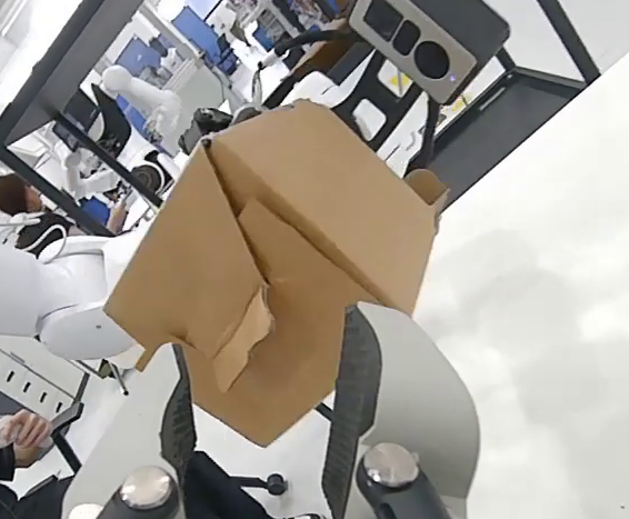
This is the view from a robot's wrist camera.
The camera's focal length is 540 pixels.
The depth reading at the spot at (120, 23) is 99 cm.
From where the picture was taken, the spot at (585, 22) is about 194 cm away.
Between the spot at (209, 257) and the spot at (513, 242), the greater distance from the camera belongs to the spot at (513, 242).
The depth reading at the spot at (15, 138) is 87 cm.
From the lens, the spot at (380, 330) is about 10 cm away.
